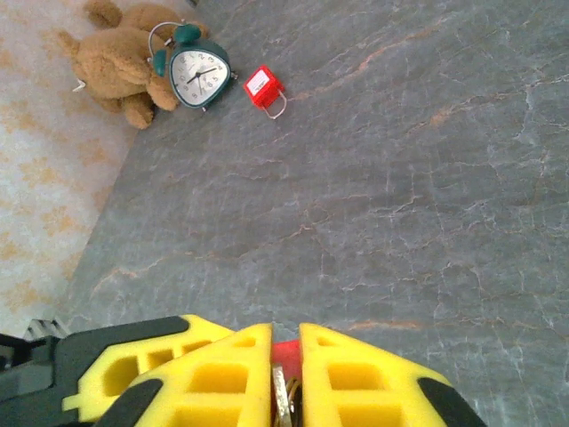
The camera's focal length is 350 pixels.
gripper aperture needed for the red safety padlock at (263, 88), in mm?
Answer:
39 mm
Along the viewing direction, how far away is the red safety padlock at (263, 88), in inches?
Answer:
16.2 in
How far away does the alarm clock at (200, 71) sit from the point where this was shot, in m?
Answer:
0.471 m
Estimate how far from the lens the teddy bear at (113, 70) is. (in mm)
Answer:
521 mm
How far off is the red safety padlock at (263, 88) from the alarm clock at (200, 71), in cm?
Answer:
11.7 cm
